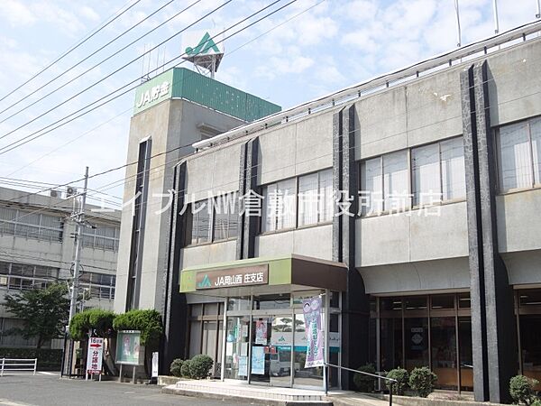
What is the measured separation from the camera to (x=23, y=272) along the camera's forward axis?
4591 centimetres

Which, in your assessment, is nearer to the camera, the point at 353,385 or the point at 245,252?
the point at 353,385

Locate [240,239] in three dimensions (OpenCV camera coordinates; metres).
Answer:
(-1.17, 1.42, 23.69)

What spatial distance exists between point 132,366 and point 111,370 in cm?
196

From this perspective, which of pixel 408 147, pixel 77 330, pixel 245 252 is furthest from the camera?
pixel 77 330

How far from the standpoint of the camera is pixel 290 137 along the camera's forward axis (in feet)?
75.3

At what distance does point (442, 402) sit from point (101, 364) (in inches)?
667

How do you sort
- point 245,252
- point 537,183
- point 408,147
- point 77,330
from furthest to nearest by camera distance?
point 77,330 > point 245,252 > point 408,147 > point 537,183

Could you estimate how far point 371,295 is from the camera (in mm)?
20359

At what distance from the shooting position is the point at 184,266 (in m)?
26.5

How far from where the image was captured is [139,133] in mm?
30891

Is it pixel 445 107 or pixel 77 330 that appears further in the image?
pixel 77 330

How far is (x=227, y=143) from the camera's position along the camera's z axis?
26.2 meters

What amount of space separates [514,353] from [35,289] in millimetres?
35482

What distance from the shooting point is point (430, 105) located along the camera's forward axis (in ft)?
61.5

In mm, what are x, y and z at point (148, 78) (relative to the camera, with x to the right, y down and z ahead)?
(-6360, -6501, 31766)

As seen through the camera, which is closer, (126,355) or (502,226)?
(502,226)

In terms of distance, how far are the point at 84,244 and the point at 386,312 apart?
35.5 m

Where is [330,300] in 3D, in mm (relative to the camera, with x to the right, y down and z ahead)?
(1941, 3166, 19750)

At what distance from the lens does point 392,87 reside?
2012 cm

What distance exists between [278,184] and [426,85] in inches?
275

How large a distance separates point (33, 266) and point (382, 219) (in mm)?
35018

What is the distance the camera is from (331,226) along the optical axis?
68.1 feet
